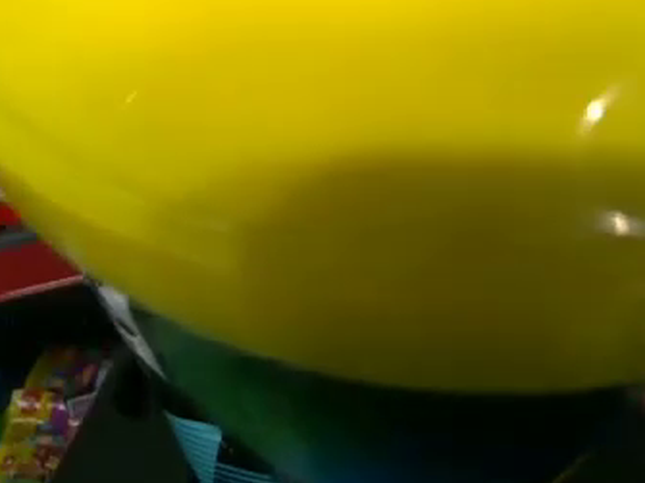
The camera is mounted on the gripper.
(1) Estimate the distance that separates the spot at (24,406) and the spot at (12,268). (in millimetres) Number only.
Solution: 464
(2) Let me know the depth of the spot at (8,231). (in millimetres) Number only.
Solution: 495
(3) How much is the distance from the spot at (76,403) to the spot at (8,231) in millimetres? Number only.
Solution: 432
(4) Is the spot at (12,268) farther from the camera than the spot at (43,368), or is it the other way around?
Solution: spot at (43,368)
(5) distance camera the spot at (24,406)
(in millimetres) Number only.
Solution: 863
